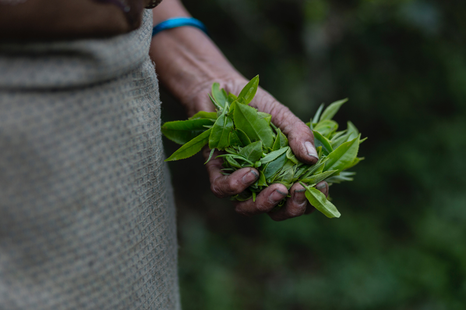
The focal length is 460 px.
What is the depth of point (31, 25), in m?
0.292
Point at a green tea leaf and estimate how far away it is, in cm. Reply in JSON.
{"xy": [184, 129], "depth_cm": 43.2}
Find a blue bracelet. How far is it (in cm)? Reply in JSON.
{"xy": [179, 24], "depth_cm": 49.1}
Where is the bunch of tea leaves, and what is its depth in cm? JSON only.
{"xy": [268, 145], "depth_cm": 42.3}
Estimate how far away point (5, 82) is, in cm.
29.6
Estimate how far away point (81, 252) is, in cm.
32.4
